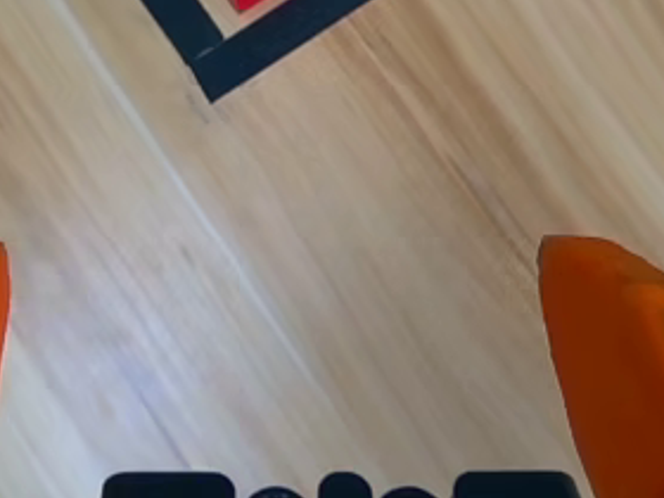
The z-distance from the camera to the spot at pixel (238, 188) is 38 centimeters.
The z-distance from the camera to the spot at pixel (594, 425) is 13 centimeters.
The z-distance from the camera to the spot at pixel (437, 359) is 38 centimeters.
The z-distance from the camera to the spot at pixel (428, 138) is 39 centimeters.
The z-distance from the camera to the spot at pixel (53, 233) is 38 centimeters.
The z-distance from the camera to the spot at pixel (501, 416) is 38 centimeters.
